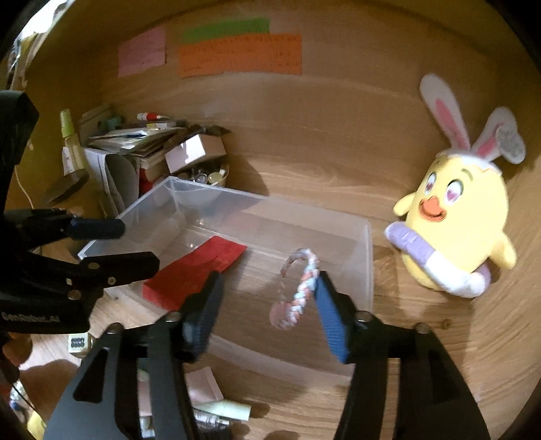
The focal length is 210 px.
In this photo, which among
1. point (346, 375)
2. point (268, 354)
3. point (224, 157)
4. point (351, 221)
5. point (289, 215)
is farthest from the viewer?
point (224, 157)

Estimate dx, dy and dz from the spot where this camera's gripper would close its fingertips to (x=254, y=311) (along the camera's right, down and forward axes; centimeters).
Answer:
(-1.4, 5.2, 7.1)

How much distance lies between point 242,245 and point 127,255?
0.167m

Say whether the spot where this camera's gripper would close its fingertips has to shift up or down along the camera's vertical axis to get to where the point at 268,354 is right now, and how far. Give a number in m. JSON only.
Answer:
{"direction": "down", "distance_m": 0.082}

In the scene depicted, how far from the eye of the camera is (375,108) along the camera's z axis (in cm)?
22.8

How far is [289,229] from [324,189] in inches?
5.03

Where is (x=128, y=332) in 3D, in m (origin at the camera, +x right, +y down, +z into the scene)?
(-0.059, 0.046, 0.066)

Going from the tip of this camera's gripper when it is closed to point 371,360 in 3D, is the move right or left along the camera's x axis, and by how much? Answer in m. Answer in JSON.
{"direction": "right", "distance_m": 0.033}

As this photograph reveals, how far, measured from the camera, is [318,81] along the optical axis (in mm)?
231

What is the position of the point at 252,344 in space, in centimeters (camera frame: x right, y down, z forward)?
(-1.3, 11.2, 17.2)

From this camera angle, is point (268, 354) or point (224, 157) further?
point (224, 157)

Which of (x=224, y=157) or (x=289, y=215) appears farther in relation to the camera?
(x=224, y=157)

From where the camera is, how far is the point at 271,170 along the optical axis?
33.8cm

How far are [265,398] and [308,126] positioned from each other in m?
0.331

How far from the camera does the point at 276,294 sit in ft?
0.713

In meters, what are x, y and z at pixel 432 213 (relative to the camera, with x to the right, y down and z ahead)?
(0.185, -0.012, 0.178)

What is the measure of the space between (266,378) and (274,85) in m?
0.351

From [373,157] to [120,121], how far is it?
0.506m

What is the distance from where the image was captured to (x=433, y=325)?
17.1 cm

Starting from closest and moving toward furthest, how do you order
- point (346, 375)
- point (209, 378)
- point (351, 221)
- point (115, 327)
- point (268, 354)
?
1. point (115, 327)
2. point (346, 375)
3. point (209, 378)
4. point (268, 354)
5. point (351, 221)

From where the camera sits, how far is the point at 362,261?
0.582 ft

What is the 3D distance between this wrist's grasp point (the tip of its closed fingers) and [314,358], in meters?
0.101

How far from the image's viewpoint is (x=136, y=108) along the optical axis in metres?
0.322

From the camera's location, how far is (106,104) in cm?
31.5

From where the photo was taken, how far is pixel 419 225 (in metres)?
0.195

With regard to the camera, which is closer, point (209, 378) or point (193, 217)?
point (209, 378)

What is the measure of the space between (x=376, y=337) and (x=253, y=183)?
325 mm
